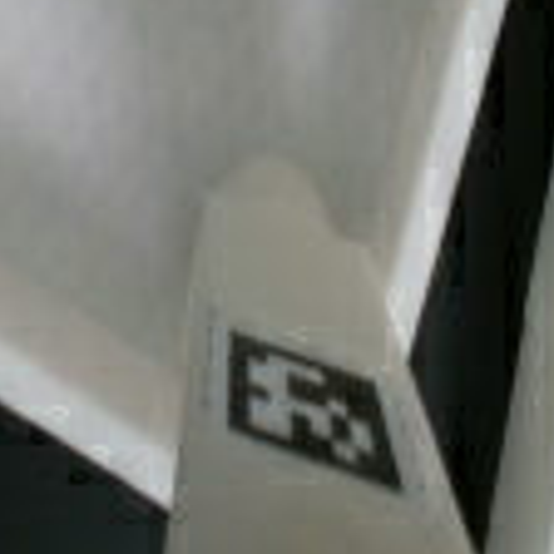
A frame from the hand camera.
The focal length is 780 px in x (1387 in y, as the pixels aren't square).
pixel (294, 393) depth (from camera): 10 centimeters.
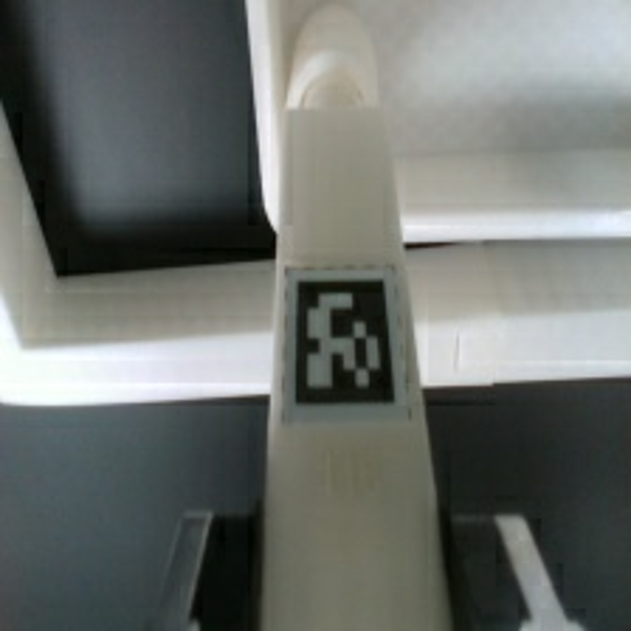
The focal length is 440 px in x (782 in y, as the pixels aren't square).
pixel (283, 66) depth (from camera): 14 centimeters.
